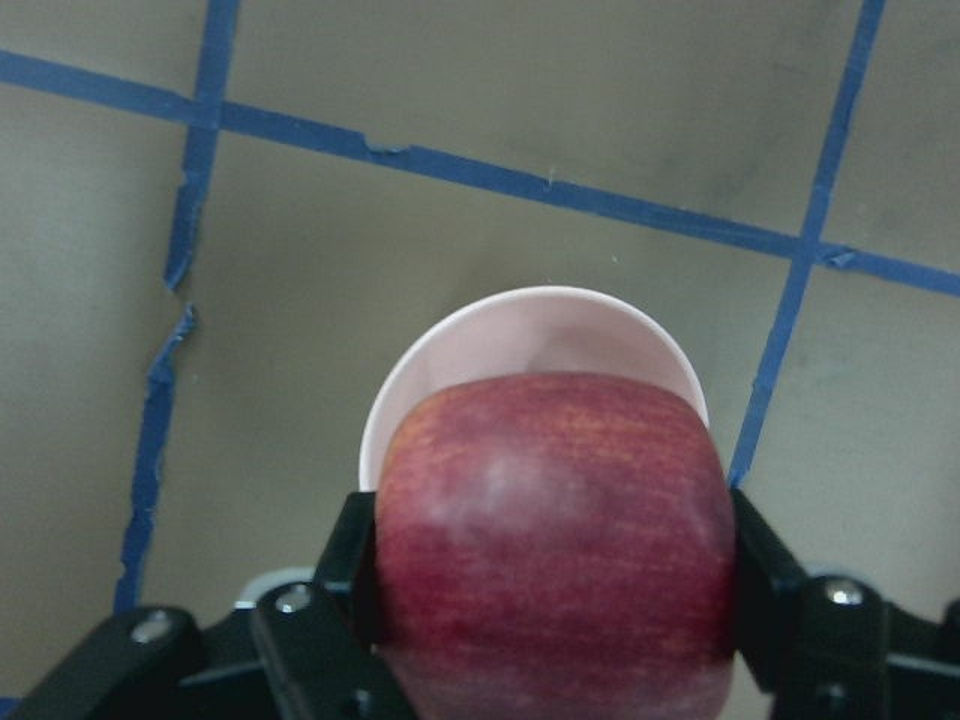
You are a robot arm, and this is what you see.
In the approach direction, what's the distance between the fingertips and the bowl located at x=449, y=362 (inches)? roughly 3.5 inches
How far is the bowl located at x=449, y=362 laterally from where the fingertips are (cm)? 2.8 centimetres to the left
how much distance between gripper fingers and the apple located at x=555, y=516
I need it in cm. roughly 3.3 centimetres
